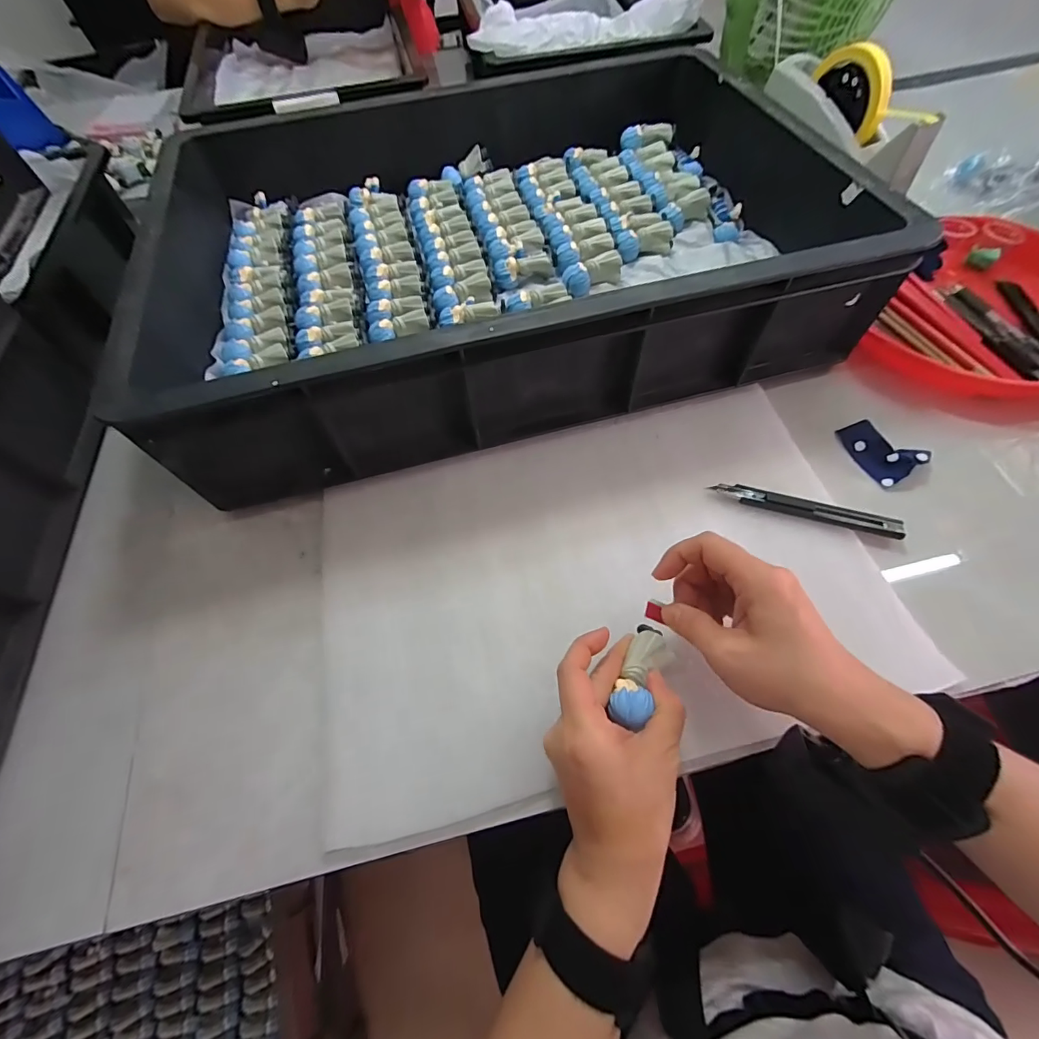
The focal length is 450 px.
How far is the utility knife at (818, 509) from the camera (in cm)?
35.1
